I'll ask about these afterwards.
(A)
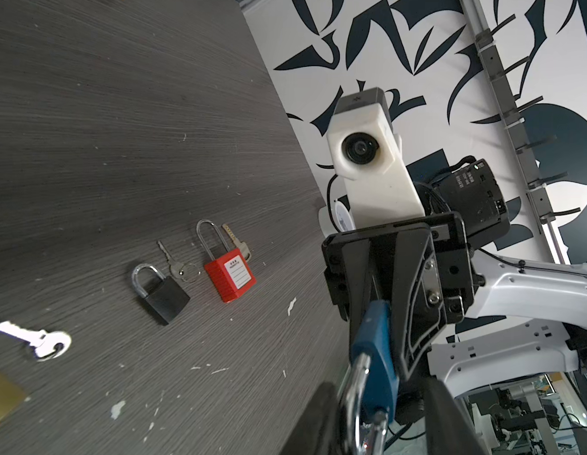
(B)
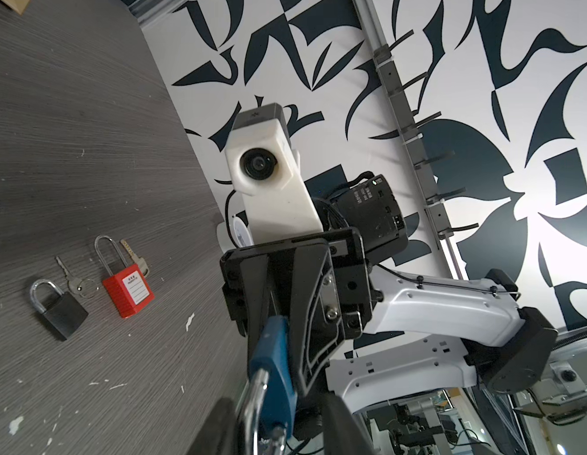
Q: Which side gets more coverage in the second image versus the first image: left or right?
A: right
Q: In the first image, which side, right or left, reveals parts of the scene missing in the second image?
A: left
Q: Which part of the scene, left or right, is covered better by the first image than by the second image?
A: left
